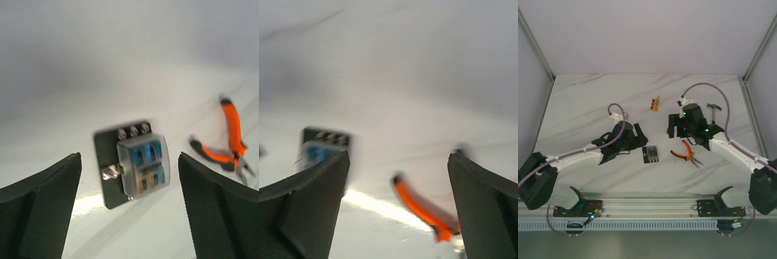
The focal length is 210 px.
<question>How far ahead of your fingertips is the fuse box at (324,146), counting only the way the gripper faces?</question>
<answer>Approximately 85 millimeters</answer>
<question>Where's the fuse box at (324,146) relative to the claw, left or right?</question>
<answer>Left</answer>
